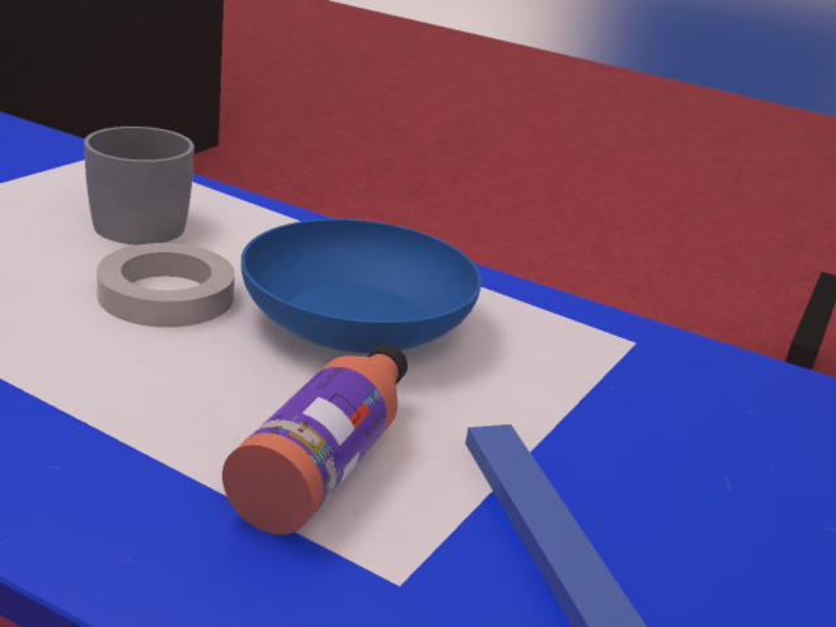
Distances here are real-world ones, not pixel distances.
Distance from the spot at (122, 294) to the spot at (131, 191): 149 mm
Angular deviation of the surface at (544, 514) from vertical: 90 degrees
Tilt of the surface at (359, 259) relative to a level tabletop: 44 degrees
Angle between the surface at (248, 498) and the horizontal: 90 degrees
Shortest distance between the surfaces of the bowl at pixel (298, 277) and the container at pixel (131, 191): 118 mm
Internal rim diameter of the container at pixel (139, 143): 93 mm
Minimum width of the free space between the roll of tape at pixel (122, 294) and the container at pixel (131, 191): 46 mm
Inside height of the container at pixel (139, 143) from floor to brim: 84 mm
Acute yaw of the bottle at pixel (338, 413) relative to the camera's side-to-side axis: 67 degrees
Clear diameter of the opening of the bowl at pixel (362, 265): 197 mm
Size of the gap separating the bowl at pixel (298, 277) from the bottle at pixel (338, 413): 16 mm
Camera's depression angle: 27 degrees
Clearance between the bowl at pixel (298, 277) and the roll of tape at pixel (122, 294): 16 mm
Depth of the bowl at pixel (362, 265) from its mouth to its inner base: 48 mm
